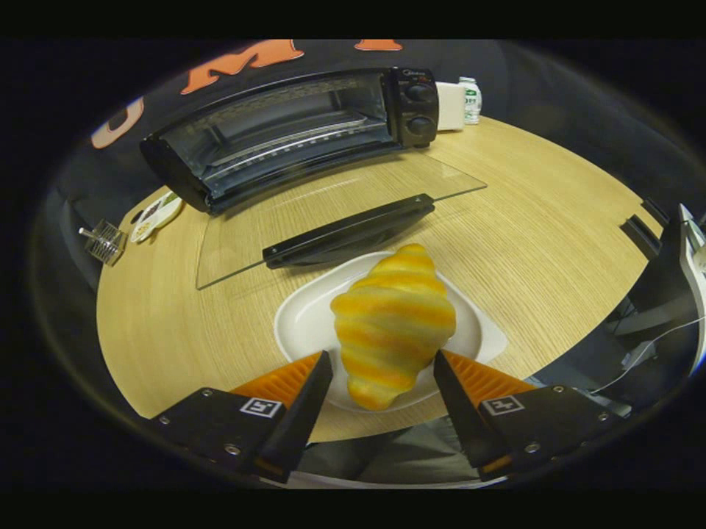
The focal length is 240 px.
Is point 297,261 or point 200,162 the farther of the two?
point 200,162

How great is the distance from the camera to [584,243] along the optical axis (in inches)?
7.08

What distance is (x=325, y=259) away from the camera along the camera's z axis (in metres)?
0.21

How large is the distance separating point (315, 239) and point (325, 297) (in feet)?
0.18

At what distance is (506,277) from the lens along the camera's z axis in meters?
0.18

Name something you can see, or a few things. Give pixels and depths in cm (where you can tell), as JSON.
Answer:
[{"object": "round wooden table", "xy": [554, 242], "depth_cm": 18.8}, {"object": "divided dish", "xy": [156, 215]}, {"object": "yellow-orange croissant", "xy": [393, 323]}, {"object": "small wire rack", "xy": [102, 241]}, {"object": "black toaster oven", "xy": [288, 132]}, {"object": "white plate", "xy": [307, 317], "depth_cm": 19.2}]

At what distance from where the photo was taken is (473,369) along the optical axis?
100 mm

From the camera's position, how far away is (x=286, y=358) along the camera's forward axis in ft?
0.53

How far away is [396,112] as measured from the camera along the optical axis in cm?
23.6

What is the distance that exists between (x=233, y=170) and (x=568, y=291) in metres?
0.44

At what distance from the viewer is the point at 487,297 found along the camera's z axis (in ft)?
0.57

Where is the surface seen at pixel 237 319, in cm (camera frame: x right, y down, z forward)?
(-11.1, 5.7, 20.5)

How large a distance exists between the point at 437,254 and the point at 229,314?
206 mm

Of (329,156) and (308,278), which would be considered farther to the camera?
(329,156)

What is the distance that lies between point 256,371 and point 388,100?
0.36 m

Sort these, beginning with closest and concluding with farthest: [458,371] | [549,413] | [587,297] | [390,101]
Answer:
1. [549,413]
2. [458,371]
3. [587,297]
4. [390,101]

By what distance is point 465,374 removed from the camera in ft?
0.32

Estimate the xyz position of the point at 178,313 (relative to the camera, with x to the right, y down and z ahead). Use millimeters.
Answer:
(-210, 62, 224)
